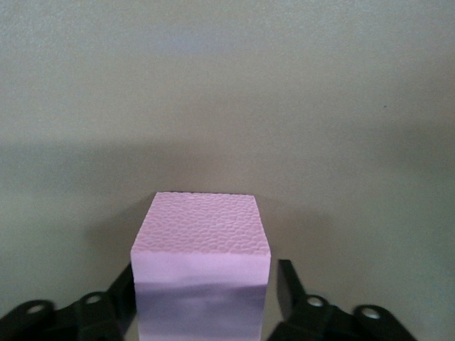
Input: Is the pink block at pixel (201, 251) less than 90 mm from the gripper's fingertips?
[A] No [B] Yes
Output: [B] Yes
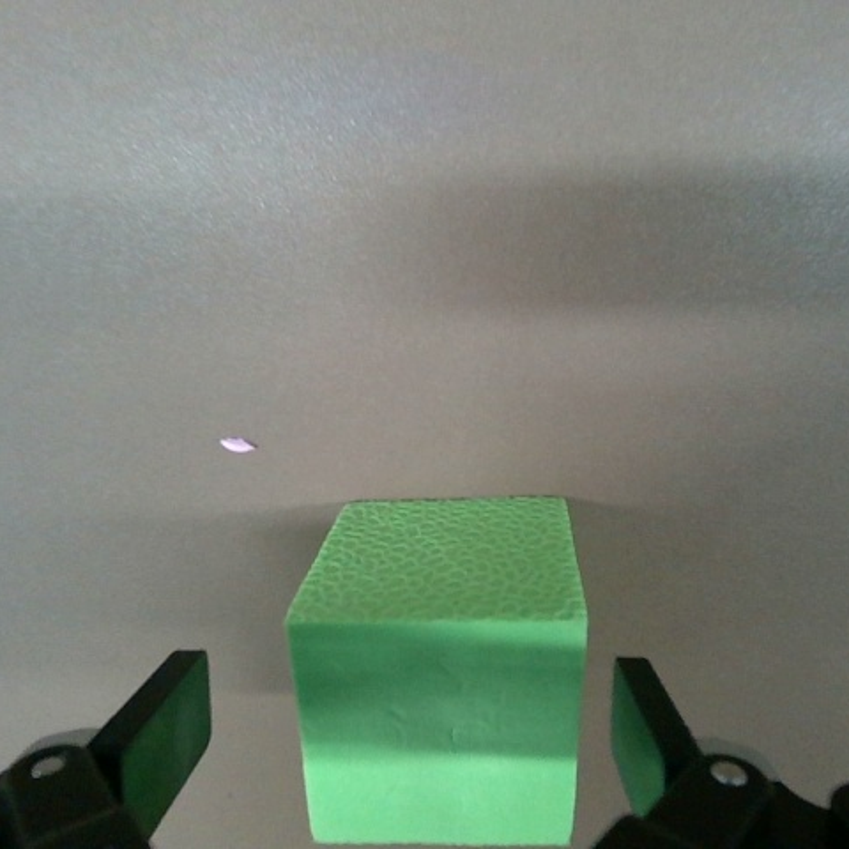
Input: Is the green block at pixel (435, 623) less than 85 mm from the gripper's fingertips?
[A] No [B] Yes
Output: [B] Yes
